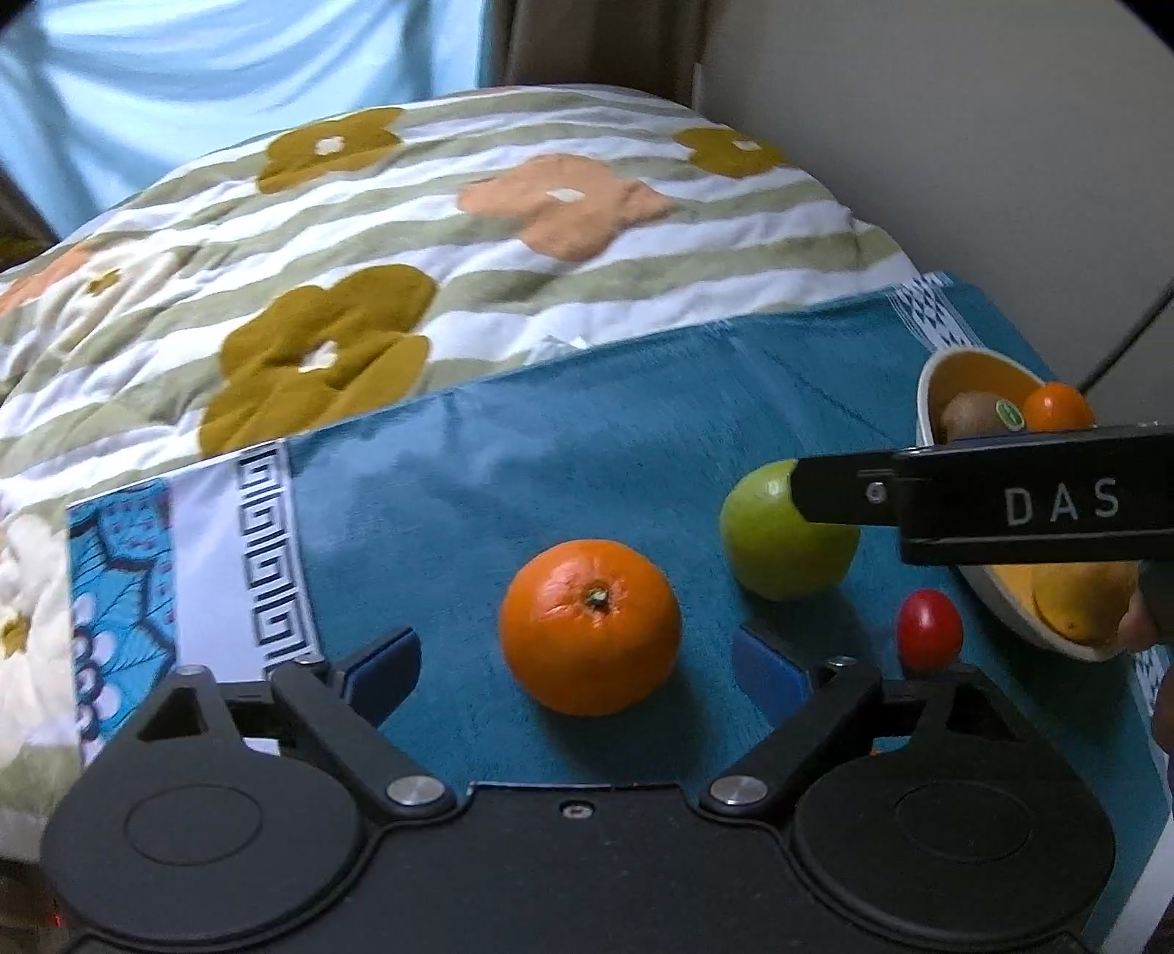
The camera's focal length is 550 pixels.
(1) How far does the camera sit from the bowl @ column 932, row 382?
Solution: 240 millimeters.
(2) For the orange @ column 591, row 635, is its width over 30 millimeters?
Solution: Yes.
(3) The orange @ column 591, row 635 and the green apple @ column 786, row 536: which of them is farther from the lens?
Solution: The green apple.
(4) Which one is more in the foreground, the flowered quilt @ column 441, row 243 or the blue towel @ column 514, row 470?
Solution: The blue towel.
